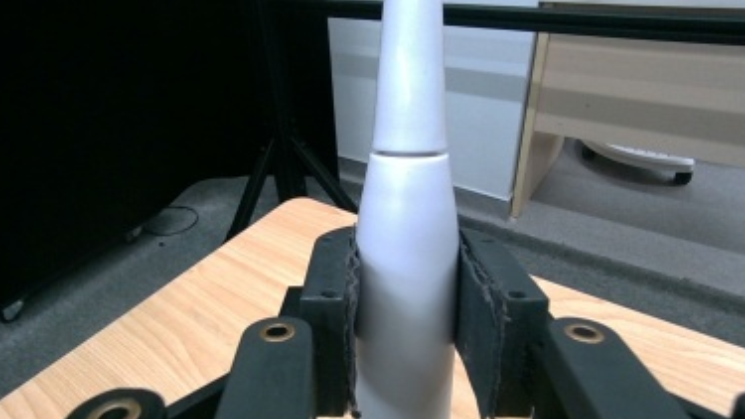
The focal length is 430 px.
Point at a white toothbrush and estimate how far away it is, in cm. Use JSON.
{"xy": [404, 286], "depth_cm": 8.8}
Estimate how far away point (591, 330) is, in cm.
7.0
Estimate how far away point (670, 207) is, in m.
1.444
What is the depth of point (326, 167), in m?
1.460
